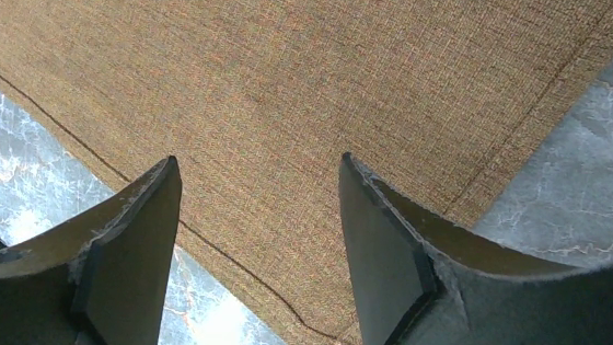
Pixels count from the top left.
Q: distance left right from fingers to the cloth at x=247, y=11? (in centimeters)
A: left by 0.6
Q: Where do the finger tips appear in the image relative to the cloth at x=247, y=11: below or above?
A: below
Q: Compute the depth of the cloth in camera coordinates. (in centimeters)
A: 21.3
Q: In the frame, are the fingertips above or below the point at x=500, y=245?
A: above
